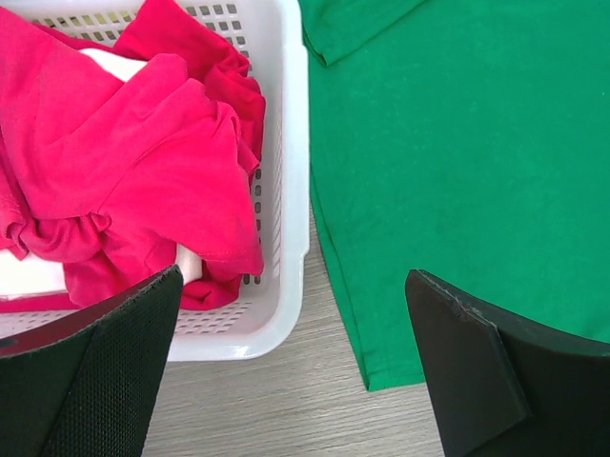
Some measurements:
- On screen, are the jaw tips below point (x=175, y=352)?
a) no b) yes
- a
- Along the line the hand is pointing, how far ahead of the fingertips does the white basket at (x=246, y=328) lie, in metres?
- 0.019 metres
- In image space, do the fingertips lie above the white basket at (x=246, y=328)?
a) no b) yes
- b
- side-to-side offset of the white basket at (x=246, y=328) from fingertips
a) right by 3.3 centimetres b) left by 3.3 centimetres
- b
